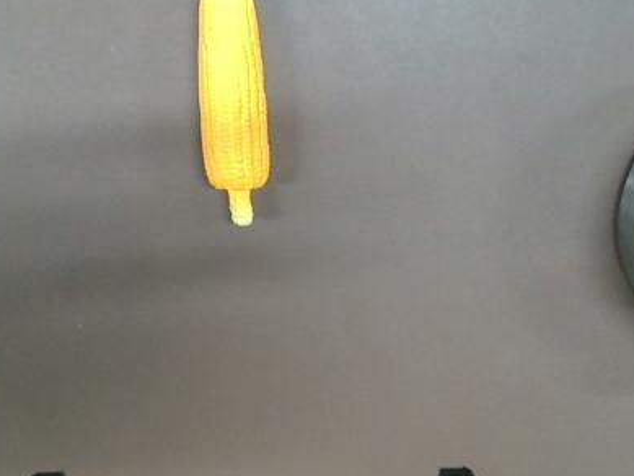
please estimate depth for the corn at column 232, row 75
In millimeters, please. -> 457 mm
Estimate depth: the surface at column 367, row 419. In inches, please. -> 23.0 in
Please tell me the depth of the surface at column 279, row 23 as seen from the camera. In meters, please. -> 0.480 m
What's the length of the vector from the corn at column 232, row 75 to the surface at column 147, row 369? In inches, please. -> 10.8 in
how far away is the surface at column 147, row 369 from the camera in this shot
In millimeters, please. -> 564 mm
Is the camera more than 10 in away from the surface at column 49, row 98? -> yes
